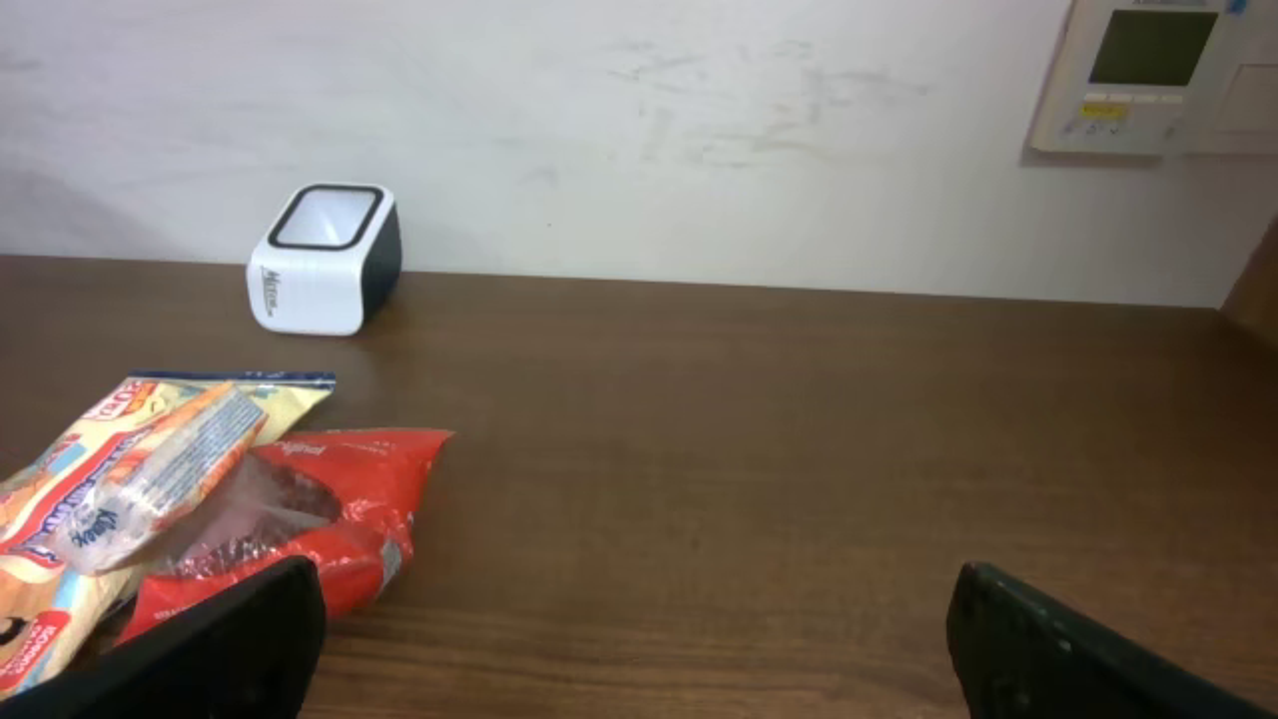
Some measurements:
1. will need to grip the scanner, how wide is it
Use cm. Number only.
11.9
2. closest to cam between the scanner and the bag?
bag
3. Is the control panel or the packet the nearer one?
packet
